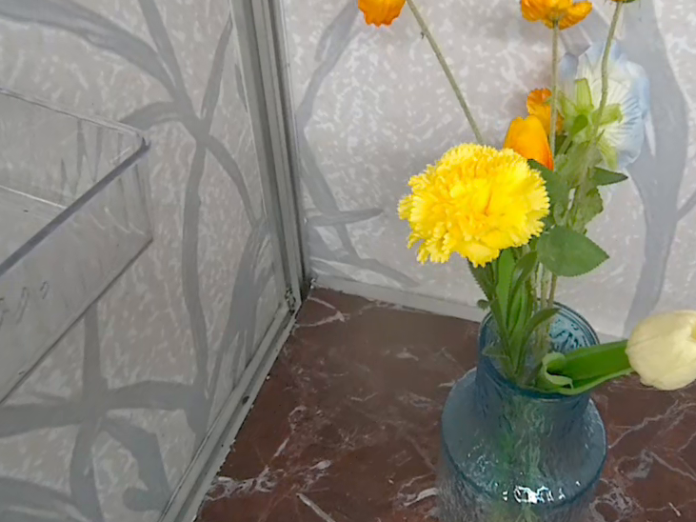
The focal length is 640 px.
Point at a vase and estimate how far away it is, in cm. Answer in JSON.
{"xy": [524, 450], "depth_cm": 42.8}
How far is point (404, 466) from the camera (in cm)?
57.2
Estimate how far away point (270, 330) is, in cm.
71.3
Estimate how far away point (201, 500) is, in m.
0.546
